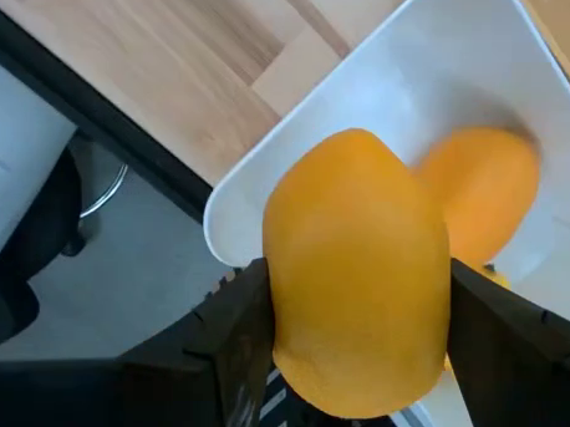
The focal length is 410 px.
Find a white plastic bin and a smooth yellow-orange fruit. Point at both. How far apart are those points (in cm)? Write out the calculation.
White plastic bin: at (454, 67), depth ≈ 20.4 cm
Smooth yellow-orange fruit: at (355, 242), depth ≈ 8.7 cm
Offset across the image ≈ 9.9 cm
Depth offset = 20.4 − 8.7 = 11.7 cm
Total distance = √(offset across the image² + depth offset²) = √(9.9² + 11.7²) = 15.3 cm
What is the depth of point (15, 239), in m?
0.47
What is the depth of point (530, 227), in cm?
24.3
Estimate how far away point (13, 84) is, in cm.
33.6
